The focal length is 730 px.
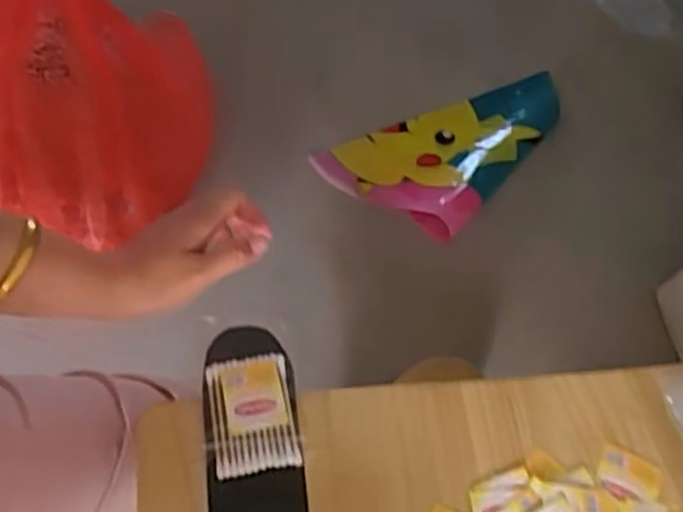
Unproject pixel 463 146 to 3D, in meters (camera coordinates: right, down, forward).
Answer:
(0.206, -0.191, 1.274)

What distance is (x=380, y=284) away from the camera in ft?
3.70

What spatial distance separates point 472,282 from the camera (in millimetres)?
1142

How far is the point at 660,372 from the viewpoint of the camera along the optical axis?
0.56m

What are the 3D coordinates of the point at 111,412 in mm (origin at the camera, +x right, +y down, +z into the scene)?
(-166, 111, 526)

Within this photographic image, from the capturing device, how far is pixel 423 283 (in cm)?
114.1

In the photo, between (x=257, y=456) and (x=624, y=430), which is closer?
(x=257, y=456)

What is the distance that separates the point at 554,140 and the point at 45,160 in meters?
0.84

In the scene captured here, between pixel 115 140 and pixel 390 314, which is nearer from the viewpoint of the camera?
pixel 115 140

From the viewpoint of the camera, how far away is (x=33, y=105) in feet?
2.98

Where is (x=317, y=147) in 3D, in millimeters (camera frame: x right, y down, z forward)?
(-41, -182, 1210)

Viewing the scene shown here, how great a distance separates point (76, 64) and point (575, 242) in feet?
2.56

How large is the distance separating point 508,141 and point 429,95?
0.65 meters

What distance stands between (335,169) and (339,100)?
2.565ft

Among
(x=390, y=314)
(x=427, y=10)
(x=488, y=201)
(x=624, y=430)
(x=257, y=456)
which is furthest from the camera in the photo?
(x=427, y=10)

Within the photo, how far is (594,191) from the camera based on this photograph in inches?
48.12

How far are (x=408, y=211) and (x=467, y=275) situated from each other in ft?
0.46

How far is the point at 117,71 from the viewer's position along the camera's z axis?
91.2 cm

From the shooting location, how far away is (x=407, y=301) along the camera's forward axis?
3.678 ft

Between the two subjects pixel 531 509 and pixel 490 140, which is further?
pixel 490 140

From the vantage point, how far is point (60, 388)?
539 millimetres

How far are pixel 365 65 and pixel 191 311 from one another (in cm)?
105.1

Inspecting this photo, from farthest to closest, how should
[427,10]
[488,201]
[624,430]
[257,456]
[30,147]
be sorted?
[427,10] > [488,201] > [30,147] > [624,430] > [257,456]
